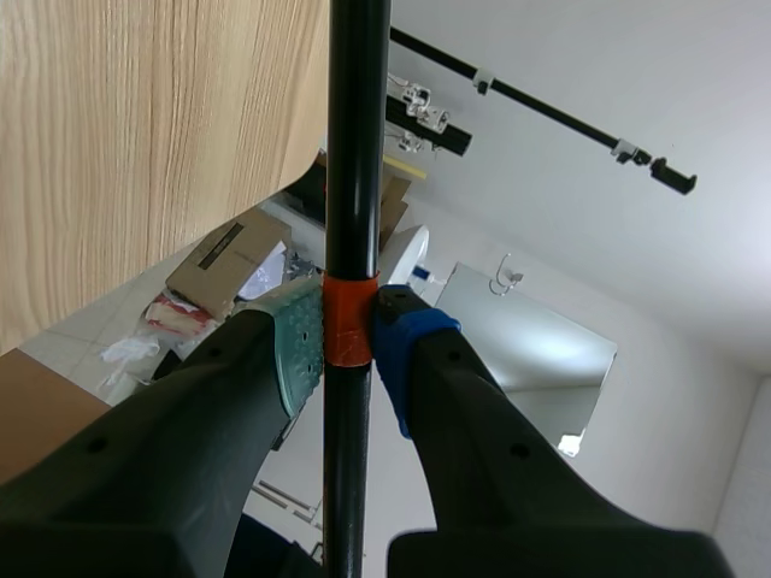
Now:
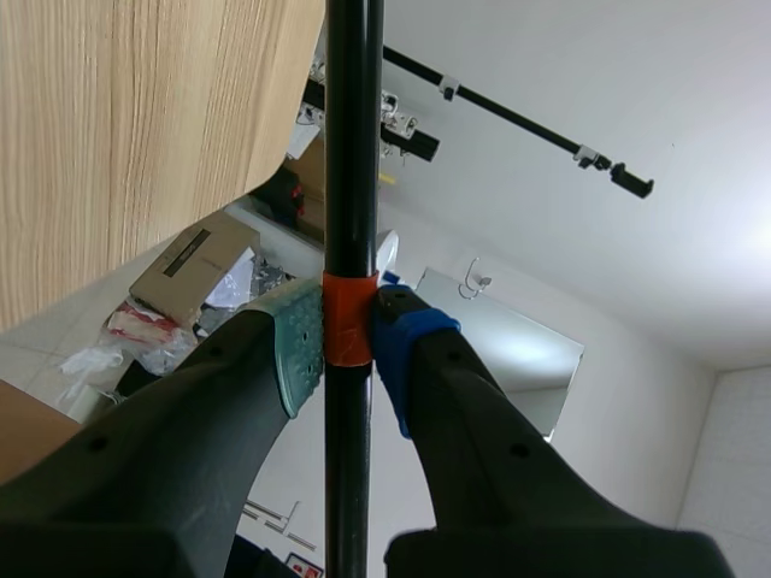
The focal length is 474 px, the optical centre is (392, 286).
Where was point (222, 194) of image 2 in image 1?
[256, 191]
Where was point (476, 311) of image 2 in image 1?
[507, 307]
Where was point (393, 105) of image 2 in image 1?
[425, 99]
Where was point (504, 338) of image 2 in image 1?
[535, 335]
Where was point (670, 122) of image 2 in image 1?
[715, 114]
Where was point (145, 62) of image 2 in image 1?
[184, 63]
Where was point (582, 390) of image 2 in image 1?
[616, 390]
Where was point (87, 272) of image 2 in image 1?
[127, 269]
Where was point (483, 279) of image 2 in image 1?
[514, 276]
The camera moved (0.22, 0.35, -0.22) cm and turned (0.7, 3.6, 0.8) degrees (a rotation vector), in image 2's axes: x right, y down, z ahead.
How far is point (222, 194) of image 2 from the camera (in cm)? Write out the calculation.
Same point in image 1: (256, 191)
Lens distortion: small
With the camera's turn undone = (256, 191) rotated by (-0.7, -3.6, -0.8) degrees = (222, 197)
Parallax in y = 197 - 194 = 3 px, too small to triangulate
Depth ≈ 38.8 cm
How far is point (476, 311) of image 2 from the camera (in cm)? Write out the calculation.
Same point in image 1: (507, 307)
Lens distortion: small
With the camera's turn undone = (507, 307) rotated by (-0.7, -3.6, -0.8) degrees = (476, 311)
Parallax in x = 476 - 476 = 0 px, too small to triangulate
Depth ≈ 246.7 cm
